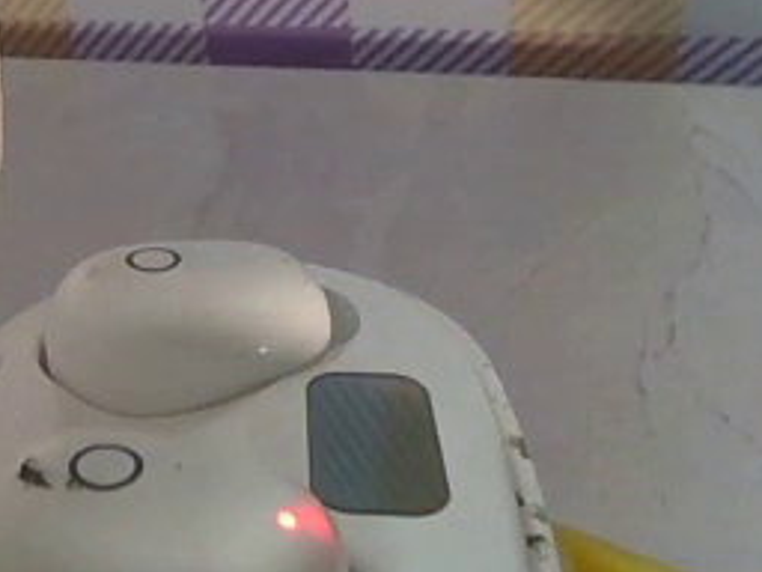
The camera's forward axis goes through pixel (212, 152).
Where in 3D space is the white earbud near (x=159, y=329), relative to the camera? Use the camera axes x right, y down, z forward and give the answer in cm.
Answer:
(-0.4, 1.2, 8.1)
